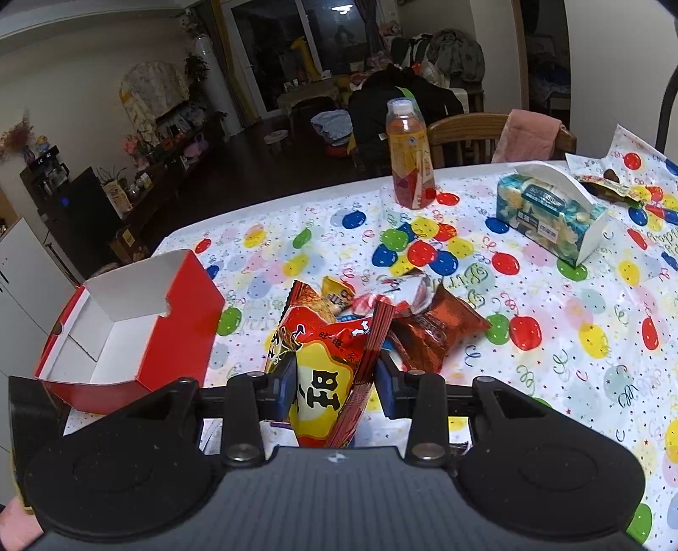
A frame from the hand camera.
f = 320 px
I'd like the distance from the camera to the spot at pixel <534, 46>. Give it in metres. Estimated at 2.512m.
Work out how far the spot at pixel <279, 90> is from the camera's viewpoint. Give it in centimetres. Roughly 415.3cm from the viewpoint.
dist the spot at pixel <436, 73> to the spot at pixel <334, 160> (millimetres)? Roughly 1137mm.
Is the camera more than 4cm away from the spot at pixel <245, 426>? yes
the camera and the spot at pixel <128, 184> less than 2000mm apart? no
